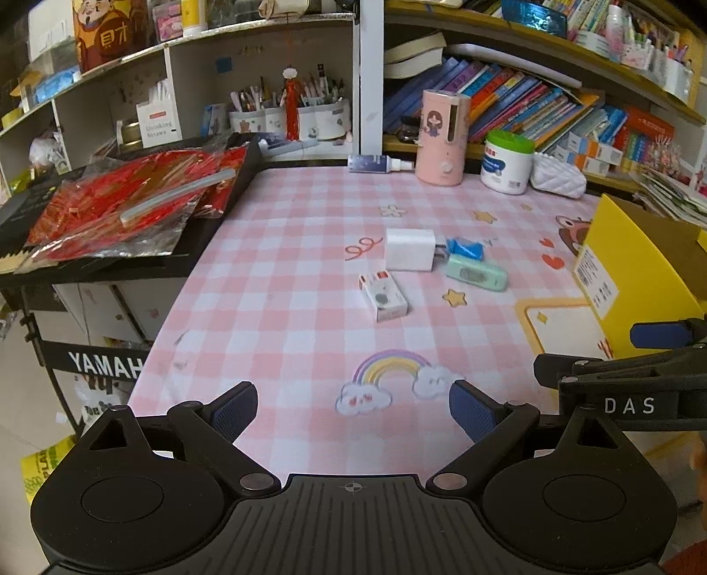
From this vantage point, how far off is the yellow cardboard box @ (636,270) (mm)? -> Depth: 236 mm.
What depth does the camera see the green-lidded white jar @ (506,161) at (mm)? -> Somewhere near 484 mm.
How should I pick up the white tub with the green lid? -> Grip it around its white body rather than by the lid, in case the lid is loose.
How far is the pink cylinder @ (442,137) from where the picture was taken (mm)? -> About 472 mm.
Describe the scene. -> A black gripper reaches toward a table with a pink and white checked covering, where a white cube-like item, a small white box, a mint green item and a small blue item sit. Shelves of books and pen-filled cups stand behind it. An open yellow box is on the right, and a black keyboard-like stand holding red items in clear plastic is on the left.
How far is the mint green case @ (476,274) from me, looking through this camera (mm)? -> Somewhere near 331 mm.
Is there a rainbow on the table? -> Yes, a rainbow with clouds is printed on the table covering.
